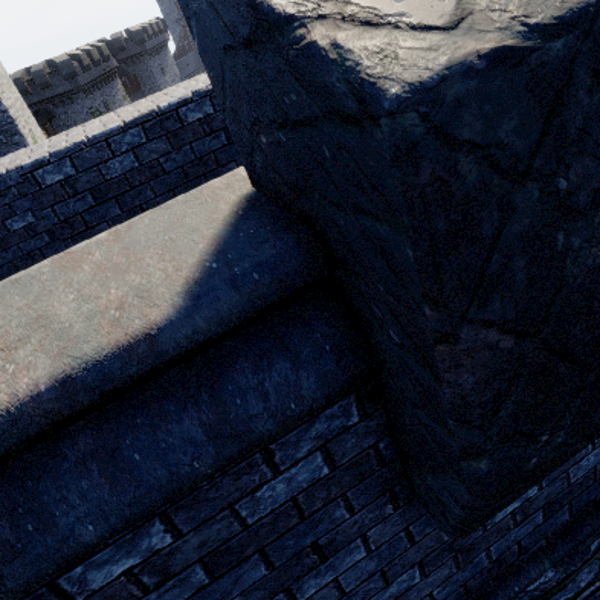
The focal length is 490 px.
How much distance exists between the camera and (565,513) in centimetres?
297

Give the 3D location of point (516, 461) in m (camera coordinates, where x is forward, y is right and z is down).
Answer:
(1.44, 0.60, 0.44)

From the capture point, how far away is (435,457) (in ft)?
5.24

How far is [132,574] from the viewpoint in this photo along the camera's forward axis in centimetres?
174

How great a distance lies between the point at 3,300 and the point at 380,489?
170 centimetres

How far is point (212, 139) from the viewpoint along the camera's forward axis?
5.10 metres

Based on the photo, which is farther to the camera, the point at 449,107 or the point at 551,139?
the point at 551,139

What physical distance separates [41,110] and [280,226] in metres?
58.2

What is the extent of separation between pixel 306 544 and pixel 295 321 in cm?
100

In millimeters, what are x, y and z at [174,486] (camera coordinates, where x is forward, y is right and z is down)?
(1528, -377, 547)

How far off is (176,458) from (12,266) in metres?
4.25

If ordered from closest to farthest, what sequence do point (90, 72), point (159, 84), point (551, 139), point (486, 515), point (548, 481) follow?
1. point (551, 139)
2. point (486, 515)
3. point (548, 481)
4. point (90, 72)
5. point (159, 84)

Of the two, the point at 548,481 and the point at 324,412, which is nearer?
the point at 324,412

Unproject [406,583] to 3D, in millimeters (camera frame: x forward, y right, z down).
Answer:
(2539, 512, 1349)

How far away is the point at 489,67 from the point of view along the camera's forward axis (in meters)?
0.85

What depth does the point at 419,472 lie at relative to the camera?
1902 mm

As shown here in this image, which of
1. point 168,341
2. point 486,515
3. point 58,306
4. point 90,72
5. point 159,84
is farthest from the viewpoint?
point 159,84

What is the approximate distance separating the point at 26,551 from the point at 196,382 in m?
0.64

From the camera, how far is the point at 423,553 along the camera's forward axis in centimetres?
249

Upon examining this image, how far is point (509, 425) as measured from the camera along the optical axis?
4.42ft

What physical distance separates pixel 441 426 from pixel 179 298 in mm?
835

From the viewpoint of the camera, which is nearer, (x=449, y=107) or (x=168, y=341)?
(x=449, y=107)

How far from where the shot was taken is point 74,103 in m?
47.2
